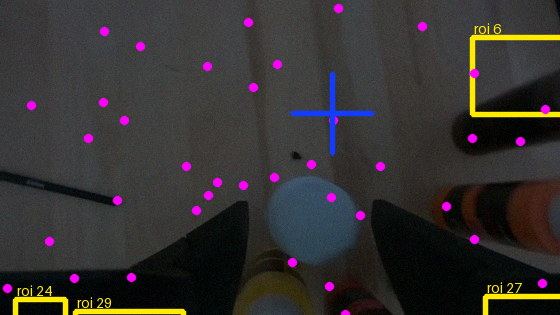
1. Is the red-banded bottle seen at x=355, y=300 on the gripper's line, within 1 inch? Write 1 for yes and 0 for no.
0
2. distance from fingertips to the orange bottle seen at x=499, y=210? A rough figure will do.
4 inches
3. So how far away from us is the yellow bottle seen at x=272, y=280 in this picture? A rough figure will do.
4 inches
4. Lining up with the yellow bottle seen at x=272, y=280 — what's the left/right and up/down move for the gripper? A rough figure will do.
left by 1 inch / down by 1 inch
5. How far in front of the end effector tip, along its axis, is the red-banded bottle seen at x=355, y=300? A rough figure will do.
1 inch
